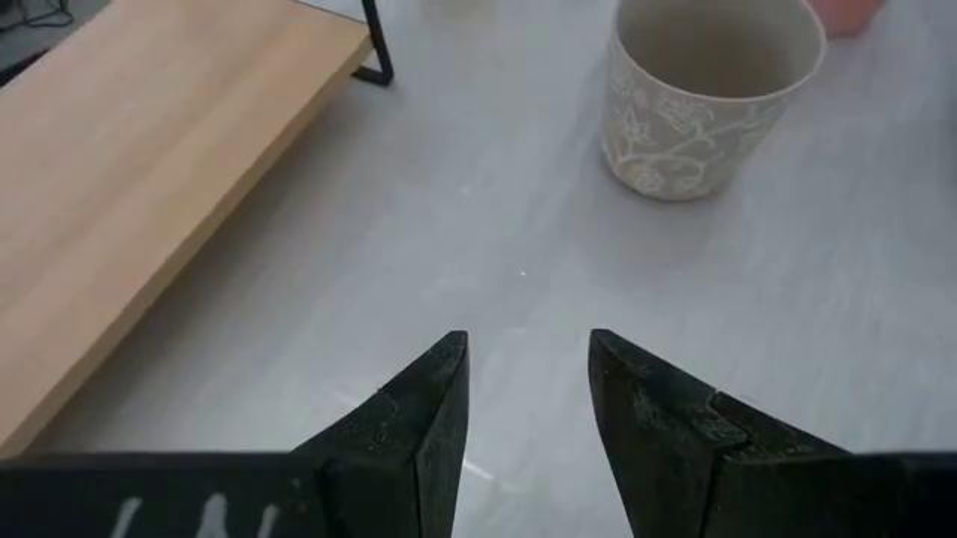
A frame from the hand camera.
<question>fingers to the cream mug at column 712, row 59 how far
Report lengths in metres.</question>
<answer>0.272 metres</answer>
